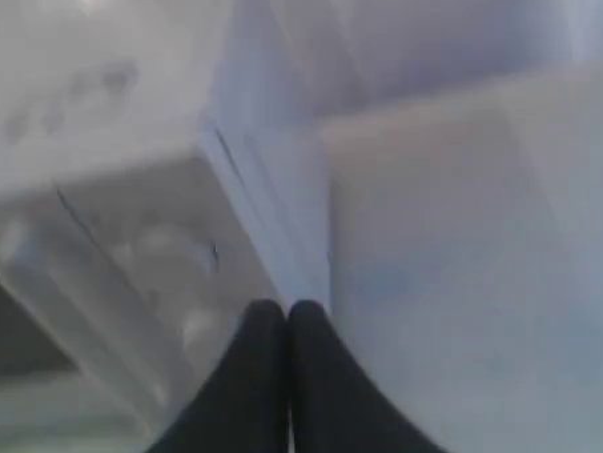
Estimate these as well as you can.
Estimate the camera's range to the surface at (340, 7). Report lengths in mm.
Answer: 713 mm
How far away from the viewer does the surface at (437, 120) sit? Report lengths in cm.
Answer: 70.1 cm
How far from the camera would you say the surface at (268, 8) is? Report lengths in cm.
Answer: 55.5 cm
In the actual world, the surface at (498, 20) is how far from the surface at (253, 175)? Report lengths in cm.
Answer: 46.5 cm
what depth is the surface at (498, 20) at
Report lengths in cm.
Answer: 72.6 cm
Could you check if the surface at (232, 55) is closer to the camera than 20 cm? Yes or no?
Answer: no
